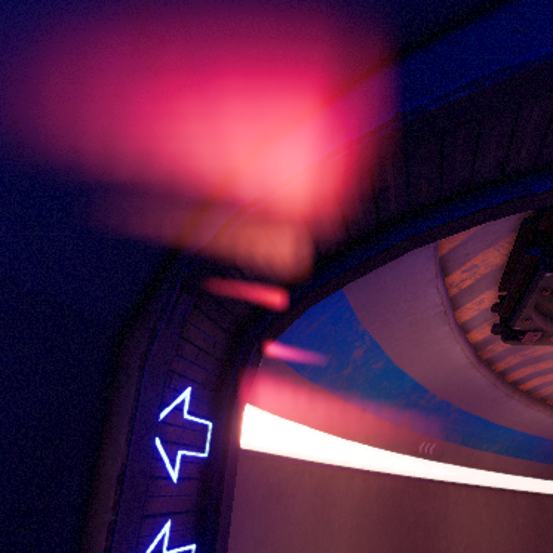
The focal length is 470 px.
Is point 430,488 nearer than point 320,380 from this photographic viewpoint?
No

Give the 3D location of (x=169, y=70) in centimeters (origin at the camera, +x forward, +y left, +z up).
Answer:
(345, 74, 140)

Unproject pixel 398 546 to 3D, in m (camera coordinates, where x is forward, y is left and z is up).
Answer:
(15.27, -4.16, -9.25)

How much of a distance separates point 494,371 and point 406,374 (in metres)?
5.07

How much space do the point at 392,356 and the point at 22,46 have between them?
33.4ft

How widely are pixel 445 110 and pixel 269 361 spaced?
15.1 ft

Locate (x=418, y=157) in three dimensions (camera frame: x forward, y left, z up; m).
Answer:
(5.23, -1.52, 1.22)

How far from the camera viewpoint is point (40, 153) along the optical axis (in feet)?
9.77

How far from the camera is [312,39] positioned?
3.97 metres

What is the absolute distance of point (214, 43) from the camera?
3.60 meters

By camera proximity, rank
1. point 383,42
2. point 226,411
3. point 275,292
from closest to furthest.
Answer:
point 383,42 → point 226,411 → point 275,292

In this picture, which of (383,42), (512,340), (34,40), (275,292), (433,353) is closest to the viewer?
(34,40)

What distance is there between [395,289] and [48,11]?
6758mm

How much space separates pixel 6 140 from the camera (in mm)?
2780

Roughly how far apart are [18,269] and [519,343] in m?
10.9

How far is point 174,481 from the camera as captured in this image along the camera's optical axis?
4810 millimetres

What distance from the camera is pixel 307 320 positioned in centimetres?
801

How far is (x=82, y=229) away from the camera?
3425 millimetres

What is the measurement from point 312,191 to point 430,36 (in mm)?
1688

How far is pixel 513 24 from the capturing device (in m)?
4.33

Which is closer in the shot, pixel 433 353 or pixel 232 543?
pixel 232 543

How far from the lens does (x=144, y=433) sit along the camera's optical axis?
3940 millimetres

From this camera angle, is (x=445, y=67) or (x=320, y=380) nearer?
(x=445, y=67)
